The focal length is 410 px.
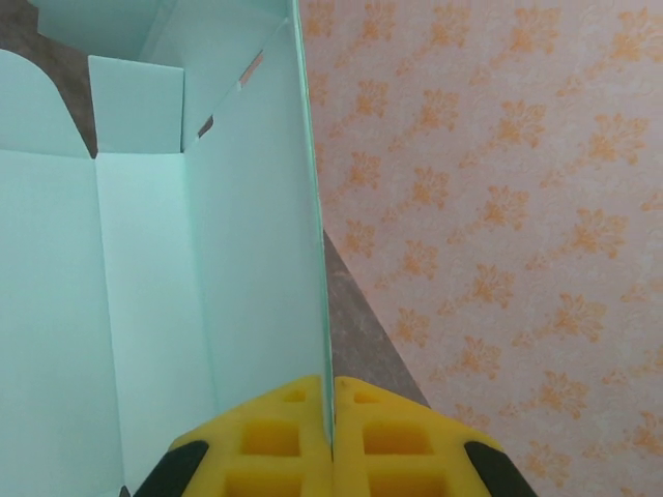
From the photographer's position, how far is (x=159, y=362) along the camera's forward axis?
178 millimetres

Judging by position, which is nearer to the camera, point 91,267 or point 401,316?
point 91,267

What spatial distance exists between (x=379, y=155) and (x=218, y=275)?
0.404m

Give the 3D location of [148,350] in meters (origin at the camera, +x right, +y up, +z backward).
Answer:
(-0.083, -0.047, -0.178)

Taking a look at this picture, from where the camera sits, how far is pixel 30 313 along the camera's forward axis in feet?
0.523

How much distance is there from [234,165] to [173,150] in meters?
0.057

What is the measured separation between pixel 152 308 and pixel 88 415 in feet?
0.160

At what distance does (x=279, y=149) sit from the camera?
137 millimetres

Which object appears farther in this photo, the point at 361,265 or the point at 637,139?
the point at 361,265

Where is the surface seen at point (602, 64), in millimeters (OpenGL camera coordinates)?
(266, 180, -399)

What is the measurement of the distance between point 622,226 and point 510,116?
0.535ft

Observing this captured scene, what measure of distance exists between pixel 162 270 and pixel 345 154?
16.32 inches

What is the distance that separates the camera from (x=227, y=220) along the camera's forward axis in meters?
0.167

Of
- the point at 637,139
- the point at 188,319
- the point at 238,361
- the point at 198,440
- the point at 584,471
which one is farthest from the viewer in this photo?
the point at 584,471

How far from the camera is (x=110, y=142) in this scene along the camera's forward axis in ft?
0.598

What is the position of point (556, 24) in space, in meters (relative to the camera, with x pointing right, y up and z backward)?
(0.229, 0.229, -0.415)

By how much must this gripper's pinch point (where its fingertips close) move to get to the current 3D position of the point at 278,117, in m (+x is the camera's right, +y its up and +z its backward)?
(-0.020, 0.079, -0.044)

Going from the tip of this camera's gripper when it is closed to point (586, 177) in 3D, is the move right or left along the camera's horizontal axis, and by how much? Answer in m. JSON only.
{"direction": "right", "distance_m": 0.262}

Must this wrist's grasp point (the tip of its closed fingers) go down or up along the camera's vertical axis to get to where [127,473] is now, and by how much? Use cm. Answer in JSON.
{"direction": "down", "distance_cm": 5.8}

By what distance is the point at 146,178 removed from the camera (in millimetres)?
192

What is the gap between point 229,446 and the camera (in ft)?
0.207

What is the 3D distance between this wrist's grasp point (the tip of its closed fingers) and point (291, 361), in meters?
0.033

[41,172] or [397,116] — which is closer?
[41,172]

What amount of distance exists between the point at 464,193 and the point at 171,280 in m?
0.388

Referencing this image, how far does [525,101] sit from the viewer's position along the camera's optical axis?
0.440 meters

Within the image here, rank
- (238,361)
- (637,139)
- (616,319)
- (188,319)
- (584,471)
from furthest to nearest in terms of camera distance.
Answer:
(584,471) → (616,319) → (637,139) → (188,319) → (238,361)

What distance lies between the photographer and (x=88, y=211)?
178 millimetres
